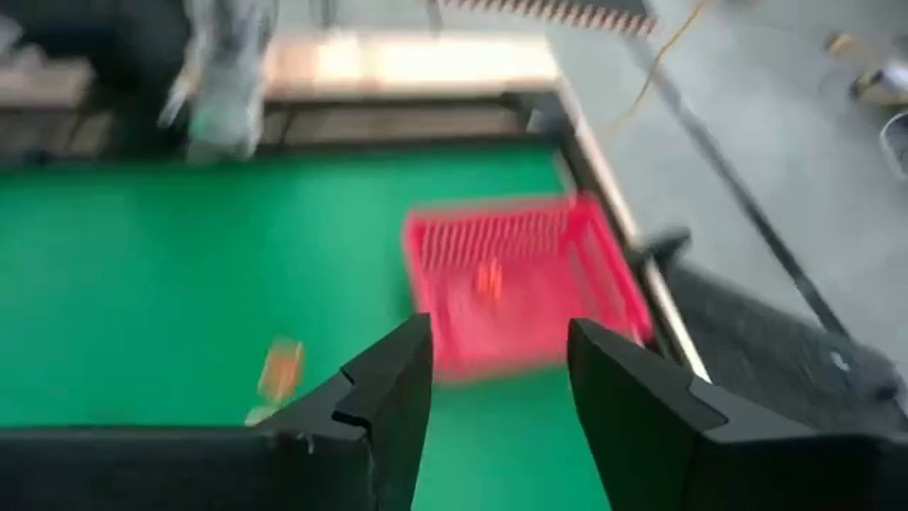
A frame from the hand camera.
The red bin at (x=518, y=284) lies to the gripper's right.
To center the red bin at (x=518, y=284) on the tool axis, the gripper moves 3.7 cm right and 9.7 cm down.
